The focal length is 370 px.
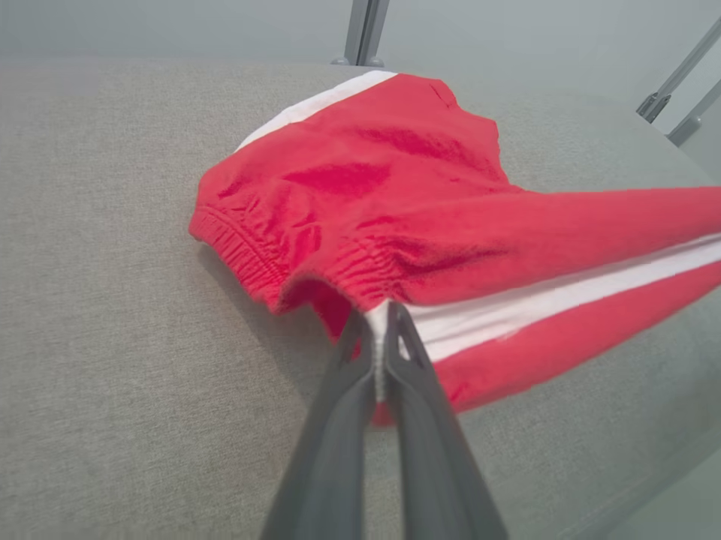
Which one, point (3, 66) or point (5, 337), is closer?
point (5, 337)

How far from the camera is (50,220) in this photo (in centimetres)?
22.6

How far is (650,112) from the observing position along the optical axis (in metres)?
1.106

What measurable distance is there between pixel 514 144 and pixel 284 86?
0.791ft

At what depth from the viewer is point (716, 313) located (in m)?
0.317

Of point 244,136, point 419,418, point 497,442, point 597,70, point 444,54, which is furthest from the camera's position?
point 597,70

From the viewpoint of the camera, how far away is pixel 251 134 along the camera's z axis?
29.9cm

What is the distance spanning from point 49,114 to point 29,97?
0.099 ft

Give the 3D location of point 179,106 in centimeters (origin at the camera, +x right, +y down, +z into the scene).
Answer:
(-14.9, -13.5, 31.6)

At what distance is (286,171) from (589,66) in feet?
3.388

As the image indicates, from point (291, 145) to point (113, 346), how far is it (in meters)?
0.166

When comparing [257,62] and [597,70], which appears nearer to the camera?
[257,62]

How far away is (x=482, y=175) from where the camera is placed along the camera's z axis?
0.329 metres

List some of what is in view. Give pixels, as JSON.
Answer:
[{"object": "garment", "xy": [432, 217]}]

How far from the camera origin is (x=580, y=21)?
2.627 ft

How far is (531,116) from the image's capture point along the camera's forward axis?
0.445 meters

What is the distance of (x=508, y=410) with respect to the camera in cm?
22.0

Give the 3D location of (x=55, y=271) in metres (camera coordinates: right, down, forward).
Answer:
(-0.166, 0.001, 0.208)
